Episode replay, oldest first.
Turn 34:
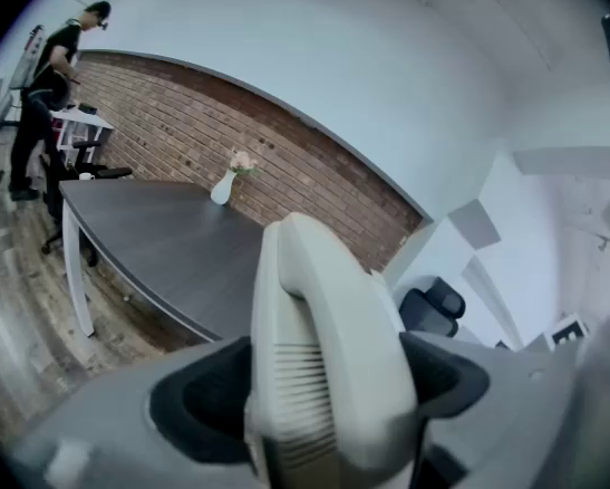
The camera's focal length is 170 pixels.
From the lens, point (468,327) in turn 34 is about 93.3 cm away.
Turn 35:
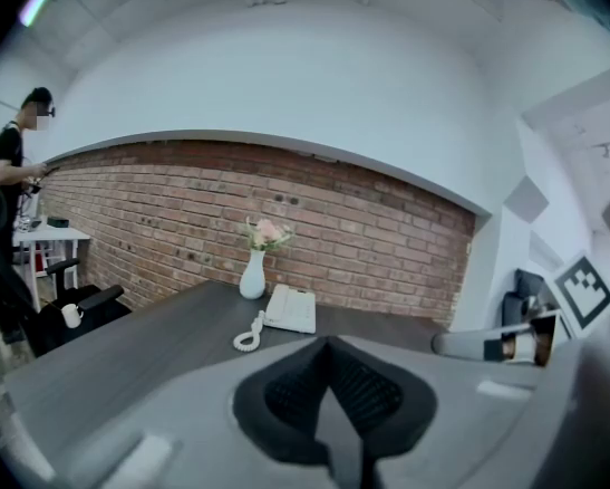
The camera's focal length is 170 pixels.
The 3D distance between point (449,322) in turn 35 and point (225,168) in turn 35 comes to 147.0 cm.
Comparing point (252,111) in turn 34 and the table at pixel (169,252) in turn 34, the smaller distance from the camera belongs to the table at pixel (169,252) in turn 34.
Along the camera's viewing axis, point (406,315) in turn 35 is 73.2 cm out.
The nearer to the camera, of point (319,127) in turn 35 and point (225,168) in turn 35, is point (319,127) in turn 35.
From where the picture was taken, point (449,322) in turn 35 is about 73.1 cm away.
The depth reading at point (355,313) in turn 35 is 69.1 cm.
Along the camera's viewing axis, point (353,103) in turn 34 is 71.2 cm out.
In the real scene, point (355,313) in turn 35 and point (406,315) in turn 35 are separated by 30.7 cm, point to point.
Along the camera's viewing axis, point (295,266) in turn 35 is 73.9 cm out.
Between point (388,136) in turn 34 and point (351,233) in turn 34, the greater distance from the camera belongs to point (351,233) in turn 34.
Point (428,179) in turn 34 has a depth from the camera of 78.7 cm.
